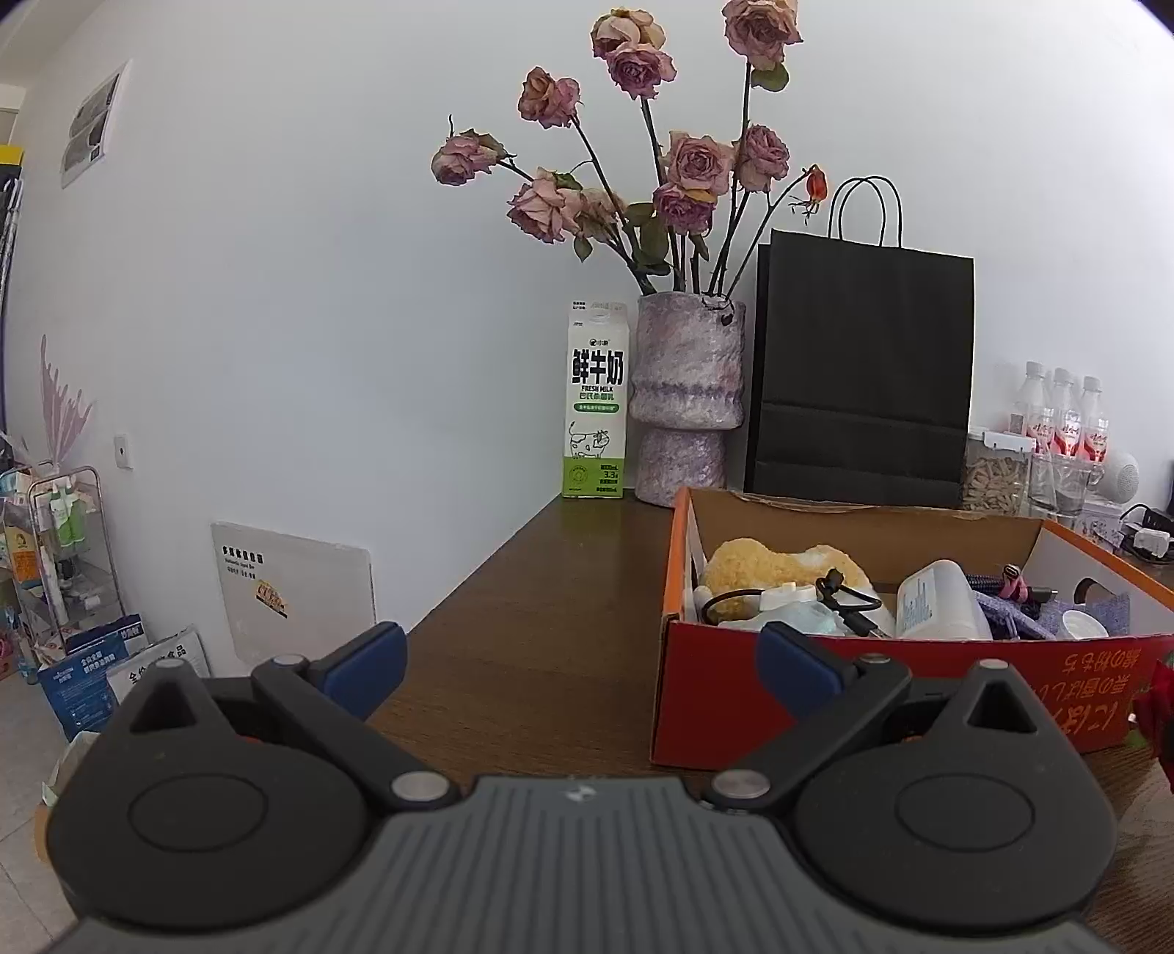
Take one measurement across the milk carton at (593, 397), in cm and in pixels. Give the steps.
Actual size ≈ 7.0 cm
Opposite edges: (566, 397), (627, 399)
Apparent size = √((627 − 566)² + (399 − 397)²) = 61 px
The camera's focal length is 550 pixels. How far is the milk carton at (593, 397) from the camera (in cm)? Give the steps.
Distance = focal length × actual size ÷ apparent size = 550 × 7.0 ÷ 61 = 63.1 cm
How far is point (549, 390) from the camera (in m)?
0.742
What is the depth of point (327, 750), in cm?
6.5
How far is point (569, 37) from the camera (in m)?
0.612
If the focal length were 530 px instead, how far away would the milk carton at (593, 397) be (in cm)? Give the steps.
Distance = focal length × actual size ÷ apparent size = 530 × 7.0 ÷ 61 = 60.8 cm
